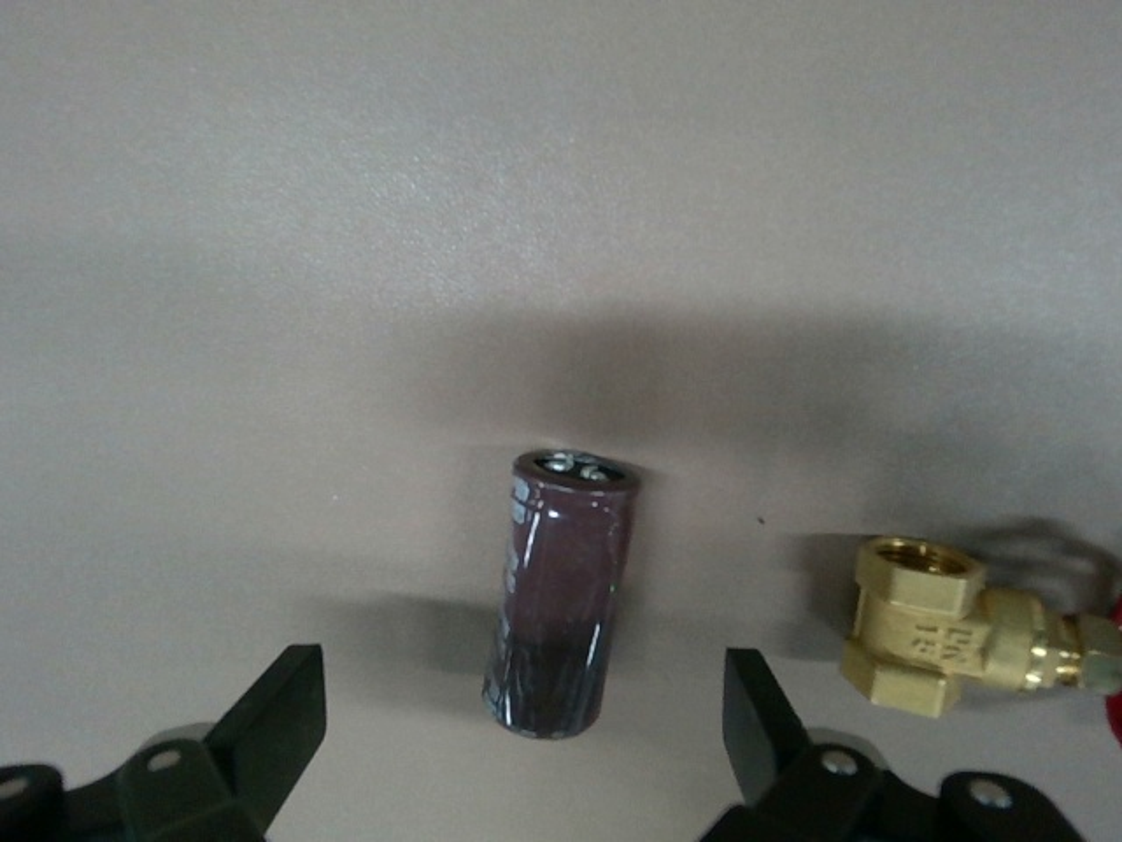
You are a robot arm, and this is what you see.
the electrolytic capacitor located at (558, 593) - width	2.7 centimeters
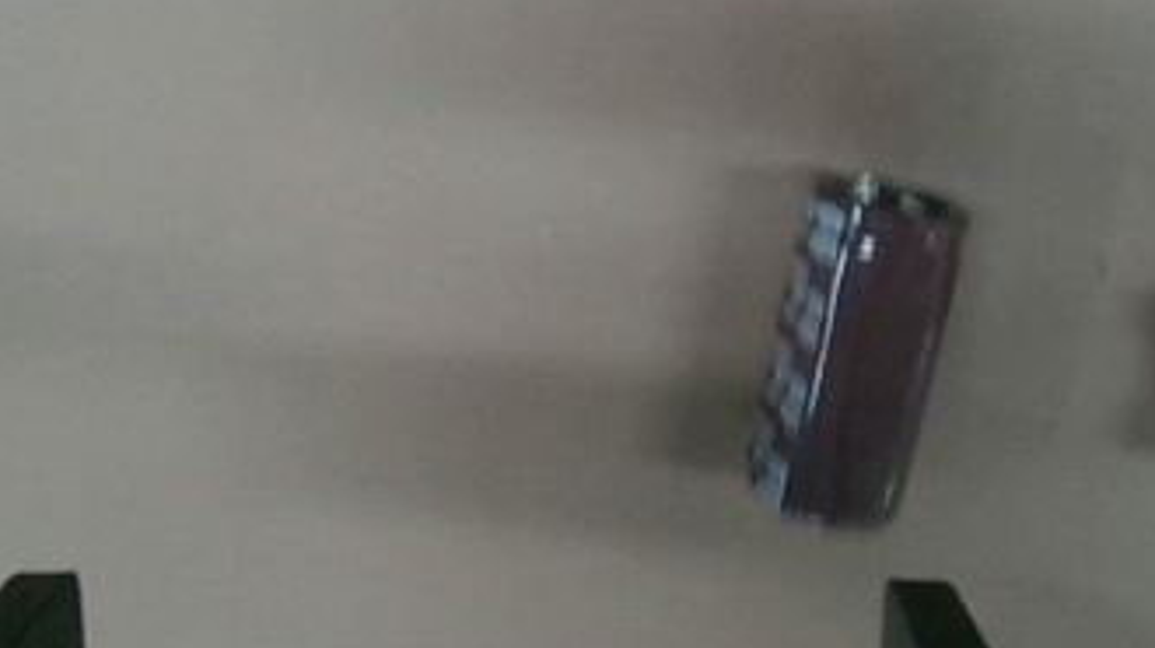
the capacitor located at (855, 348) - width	2.9 centimeters
